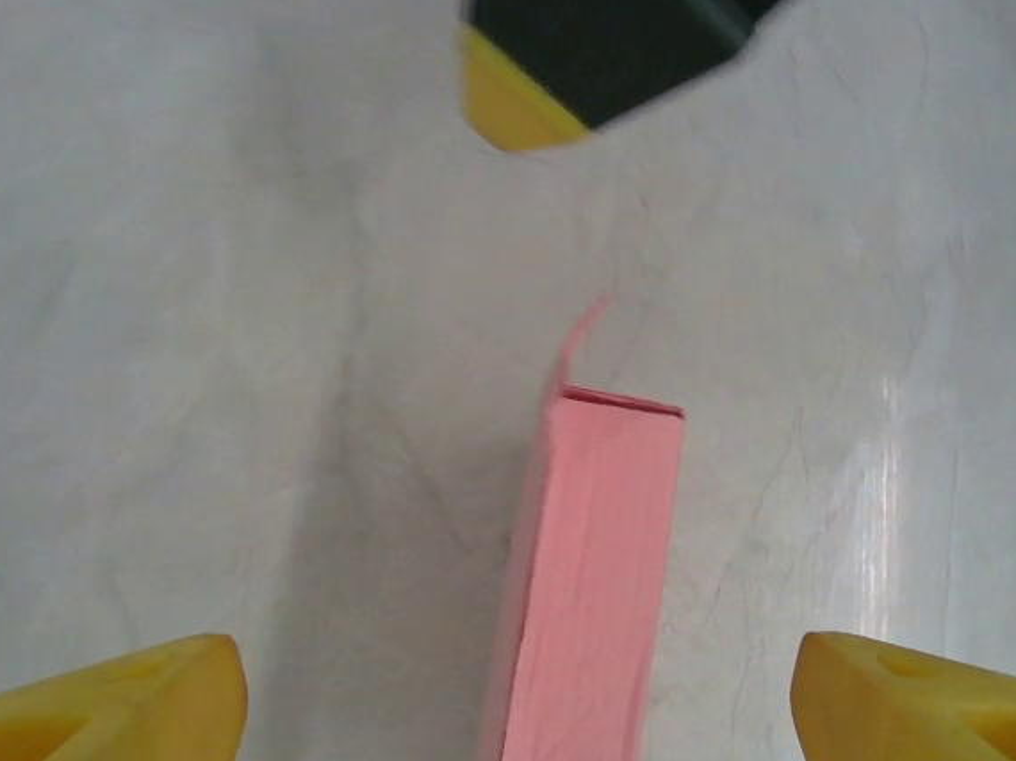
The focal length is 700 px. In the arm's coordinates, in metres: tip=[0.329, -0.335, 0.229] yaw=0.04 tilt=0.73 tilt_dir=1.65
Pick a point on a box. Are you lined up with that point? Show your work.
Box: at (583, 603)
Going straight down, the gripper lands at: (527, 641)
Gap right in the image ≈ 0.014 m
Gap up in the image ≈ 0.008 m
Image right, in the arm's axes = (cos(yaw), sin(yaw)) = (cos(0.04), sin(0.04)) = (0.999, 0.040)
Image up, in the arm's axes = (-sin(yaw), cos(yaw)) = (-0.040, 0.999)
Move = gap right · image right + gap up · image up = 0.014 · (0.999, 0.040) + 0.008 · (-0.040, 0.999) = (0.014, 0.009) m
Goal = tip + move = (0.329, -0.335) + (0.014, 0.009) = (0.343, -0.326) m
Length of the move = √(0.014² + 0.009²) = 0.017 m
Lined up (within 0.02 m)? 0.017 < 0.02, so yes
